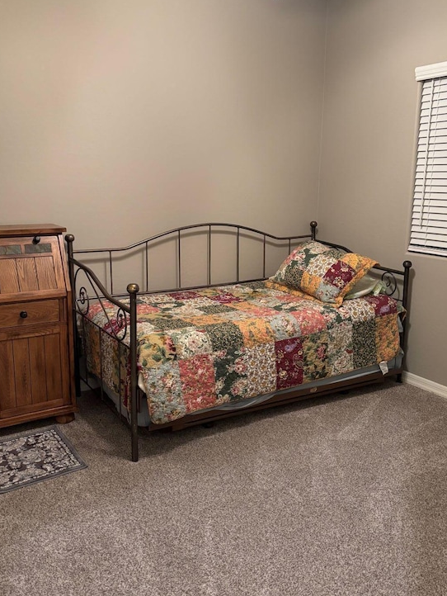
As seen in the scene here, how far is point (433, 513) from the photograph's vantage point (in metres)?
2.13

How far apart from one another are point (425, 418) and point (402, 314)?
2.28ft

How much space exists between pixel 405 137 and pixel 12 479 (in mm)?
2867

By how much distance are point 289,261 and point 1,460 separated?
203cm

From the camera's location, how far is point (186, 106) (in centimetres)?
341

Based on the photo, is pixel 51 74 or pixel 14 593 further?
pixel 51 74

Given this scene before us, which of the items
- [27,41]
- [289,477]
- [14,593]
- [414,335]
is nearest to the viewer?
[14,593]

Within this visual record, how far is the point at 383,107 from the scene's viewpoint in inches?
137

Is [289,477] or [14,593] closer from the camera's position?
[14,593]

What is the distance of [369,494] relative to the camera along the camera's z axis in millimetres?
2254

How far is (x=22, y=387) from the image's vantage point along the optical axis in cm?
268

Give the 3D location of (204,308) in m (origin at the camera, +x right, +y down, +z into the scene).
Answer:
(-0.10, 0.06, 3.12)

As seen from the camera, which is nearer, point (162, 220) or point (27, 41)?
point (27, 41)

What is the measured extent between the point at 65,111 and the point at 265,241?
1.58m

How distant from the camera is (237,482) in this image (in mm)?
2349

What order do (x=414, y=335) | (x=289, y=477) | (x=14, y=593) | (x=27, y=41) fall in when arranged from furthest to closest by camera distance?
(x=414, y=335), (x=27, y=41), (x=289, y=477), (x=14, y=593)

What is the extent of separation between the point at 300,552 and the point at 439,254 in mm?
2043

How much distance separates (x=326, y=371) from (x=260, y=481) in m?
0.89

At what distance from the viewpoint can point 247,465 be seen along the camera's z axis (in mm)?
2478

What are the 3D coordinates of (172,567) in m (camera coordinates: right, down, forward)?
(-0.17, 0.90, 1.85)

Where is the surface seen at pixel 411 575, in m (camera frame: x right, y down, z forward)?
(0.62, 0.91, 1.81)

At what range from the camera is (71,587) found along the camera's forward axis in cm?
176

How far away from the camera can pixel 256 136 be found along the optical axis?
146 inches
